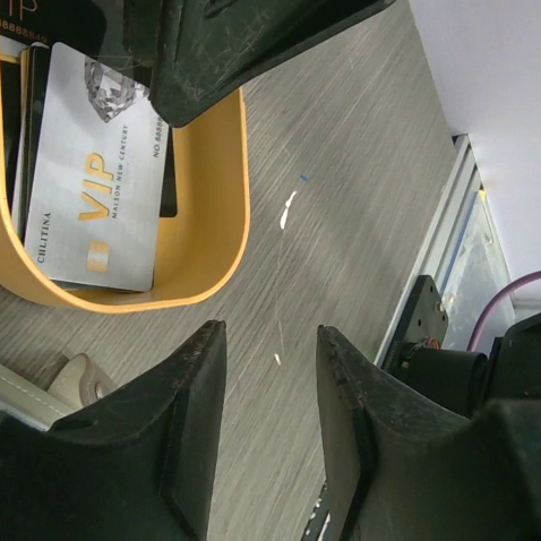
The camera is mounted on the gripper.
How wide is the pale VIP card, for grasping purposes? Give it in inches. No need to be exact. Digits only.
2
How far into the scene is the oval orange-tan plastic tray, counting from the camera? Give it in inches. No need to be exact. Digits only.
8
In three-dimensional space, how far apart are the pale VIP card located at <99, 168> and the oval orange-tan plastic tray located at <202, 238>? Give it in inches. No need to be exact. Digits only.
2
